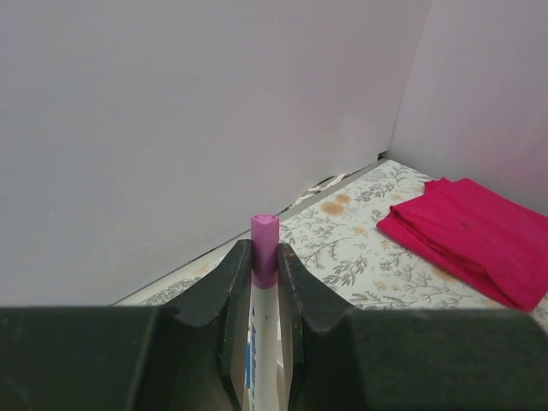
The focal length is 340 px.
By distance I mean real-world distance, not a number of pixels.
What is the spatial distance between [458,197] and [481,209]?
0.043 m

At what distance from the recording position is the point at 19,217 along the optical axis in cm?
31.3

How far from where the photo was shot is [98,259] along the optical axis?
1.291ft

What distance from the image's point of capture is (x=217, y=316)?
0.224ft

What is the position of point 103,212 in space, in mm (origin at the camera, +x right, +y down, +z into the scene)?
(-183, 5, 372)

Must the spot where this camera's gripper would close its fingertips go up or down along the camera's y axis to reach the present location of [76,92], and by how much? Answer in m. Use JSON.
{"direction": "up", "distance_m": 0.122}

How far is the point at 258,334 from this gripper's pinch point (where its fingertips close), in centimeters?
4.0

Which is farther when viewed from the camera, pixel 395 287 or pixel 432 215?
pixel 432 215

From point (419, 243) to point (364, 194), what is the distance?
155mm

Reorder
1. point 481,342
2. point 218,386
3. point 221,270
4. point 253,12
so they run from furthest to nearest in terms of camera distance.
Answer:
1. point 253,12
2. point 221,270
3. point 218,386
4. point 481,342

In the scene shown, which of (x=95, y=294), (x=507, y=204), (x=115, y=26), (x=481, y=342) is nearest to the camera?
(x=481, y=342)

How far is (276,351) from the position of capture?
6.15 inches

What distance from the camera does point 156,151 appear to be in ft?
1.261

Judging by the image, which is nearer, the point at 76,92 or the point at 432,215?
the point at 76,92

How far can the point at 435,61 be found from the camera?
65.3cm

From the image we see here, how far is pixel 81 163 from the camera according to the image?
13.02 inches

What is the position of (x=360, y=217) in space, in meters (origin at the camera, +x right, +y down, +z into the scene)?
(0.160, 0.016, 0.575)

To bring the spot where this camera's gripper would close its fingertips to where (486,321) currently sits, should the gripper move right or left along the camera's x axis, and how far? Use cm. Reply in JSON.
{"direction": "right", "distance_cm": 2.3}

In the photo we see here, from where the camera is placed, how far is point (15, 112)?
275mm

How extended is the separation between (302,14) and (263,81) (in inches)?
3.97

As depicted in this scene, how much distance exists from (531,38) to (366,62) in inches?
10.22

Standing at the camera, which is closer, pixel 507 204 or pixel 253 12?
pixel 253 12

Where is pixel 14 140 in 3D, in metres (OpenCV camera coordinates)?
(-0.216, -0.058, 0.283)

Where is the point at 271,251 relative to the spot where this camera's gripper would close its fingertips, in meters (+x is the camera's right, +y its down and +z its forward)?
(0.003, 0.000, -0.007)

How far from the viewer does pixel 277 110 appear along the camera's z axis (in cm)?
49.3

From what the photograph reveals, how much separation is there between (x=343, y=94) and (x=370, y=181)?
0.606ft

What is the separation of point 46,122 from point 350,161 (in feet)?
1.856
